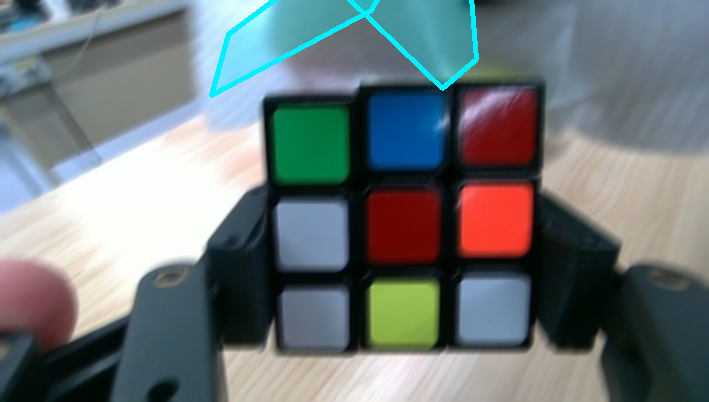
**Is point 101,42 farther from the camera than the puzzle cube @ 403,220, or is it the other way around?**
point 101,42

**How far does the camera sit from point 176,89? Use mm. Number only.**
1520

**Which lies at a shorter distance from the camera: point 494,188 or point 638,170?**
point 494,188

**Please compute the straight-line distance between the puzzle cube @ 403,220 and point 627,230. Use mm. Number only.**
205

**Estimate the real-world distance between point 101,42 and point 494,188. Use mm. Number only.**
1617

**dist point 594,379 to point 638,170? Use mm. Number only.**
172

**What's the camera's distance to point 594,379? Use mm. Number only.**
157

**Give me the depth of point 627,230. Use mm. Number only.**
217

